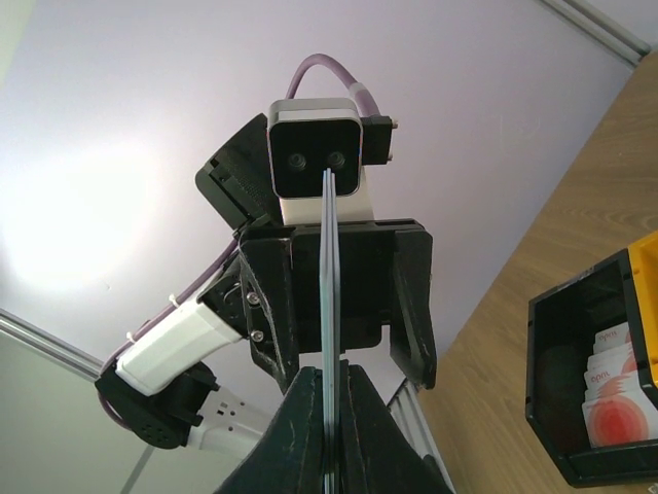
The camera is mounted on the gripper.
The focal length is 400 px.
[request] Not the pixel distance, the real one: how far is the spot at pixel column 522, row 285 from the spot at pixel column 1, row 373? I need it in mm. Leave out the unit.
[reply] 1025
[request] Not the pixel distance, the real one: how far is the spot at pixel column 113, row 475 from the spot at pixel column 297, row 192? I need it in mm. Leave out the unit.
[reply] 991
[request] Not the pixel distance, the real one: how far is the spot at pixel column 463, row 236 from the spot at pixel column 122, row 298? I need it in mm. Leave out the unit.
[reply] 673
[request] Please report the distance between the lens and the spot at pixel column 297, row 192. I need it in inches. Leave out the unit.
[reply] 7.9
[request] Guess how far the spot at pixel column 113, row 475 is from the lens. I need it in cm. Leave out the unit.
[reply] 89.0
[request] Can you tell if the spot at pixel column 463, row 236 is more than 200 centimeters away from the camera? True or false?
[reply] false
